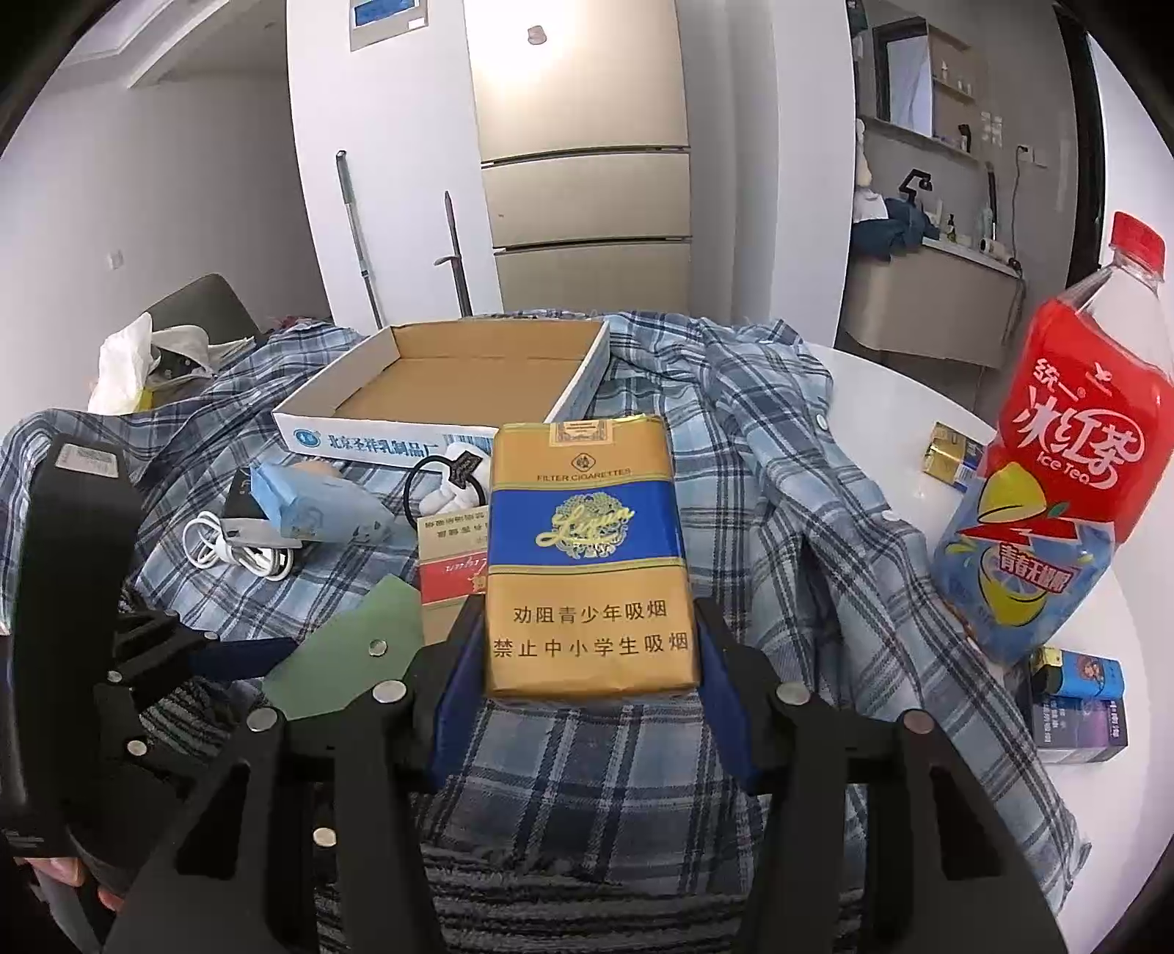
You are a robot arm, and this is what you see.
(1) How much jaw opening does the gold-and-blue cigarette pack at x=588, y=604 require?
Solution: Roughly 4.9 centimeters.
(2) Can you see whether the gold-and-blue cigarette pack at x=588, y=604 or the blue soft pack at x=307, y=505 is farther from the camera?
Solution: the blue soft pack
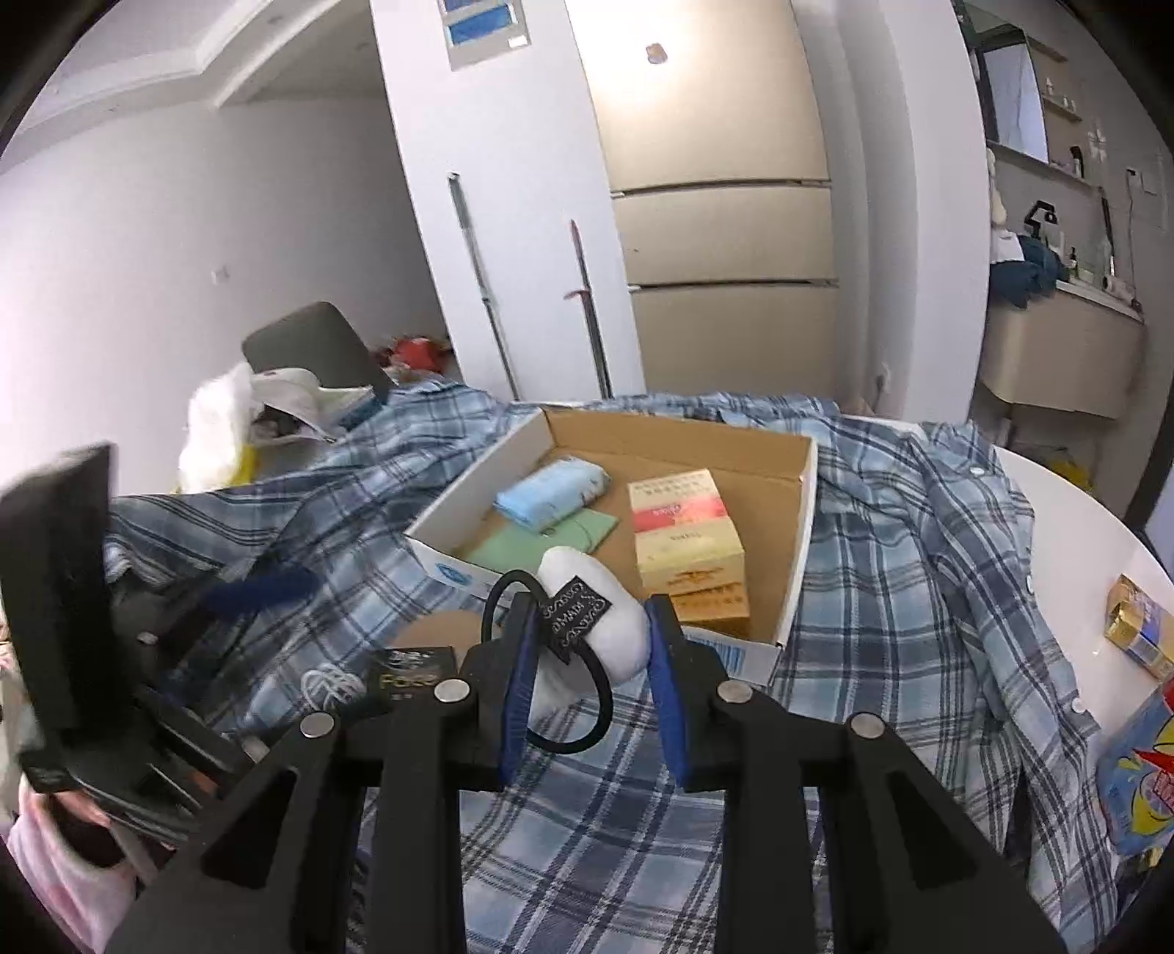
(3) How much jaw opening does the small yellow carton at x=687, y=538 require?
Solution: Roughly 5.5 centimeters.
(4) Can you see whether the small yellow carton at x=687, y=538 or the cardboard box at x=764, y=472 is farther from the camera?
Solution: the cardboard box
